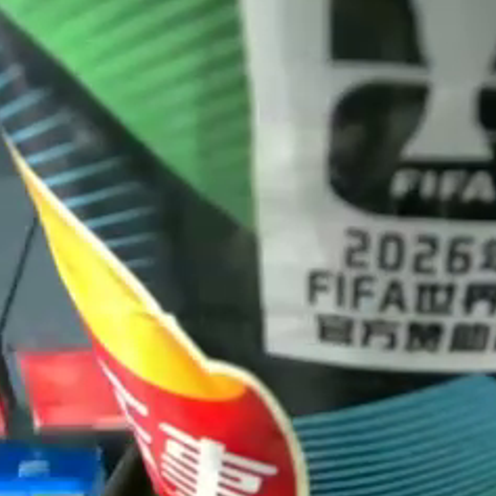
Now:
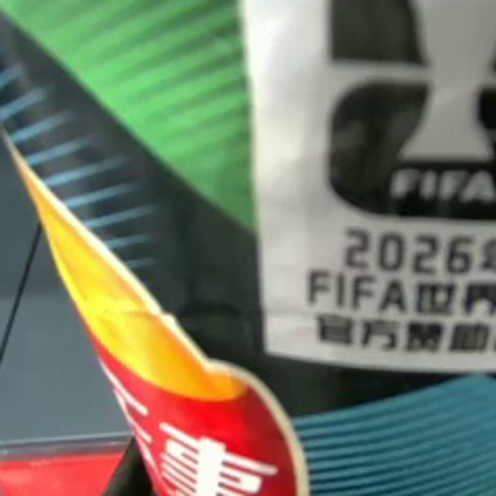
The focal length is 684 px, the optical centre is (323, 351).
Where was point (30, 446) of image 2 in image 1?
[59, 337]
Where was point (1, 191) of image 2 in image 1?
hidden
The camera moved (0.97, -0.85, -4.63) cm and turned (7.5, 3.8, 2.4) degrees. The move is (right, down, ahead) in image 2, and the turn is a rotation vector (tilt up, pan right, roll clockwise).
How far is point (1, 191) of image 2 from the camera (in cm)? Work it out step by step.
Same point in image 1: hidden, so can't triangulate
Depth by eye ≈ 48.1 cm
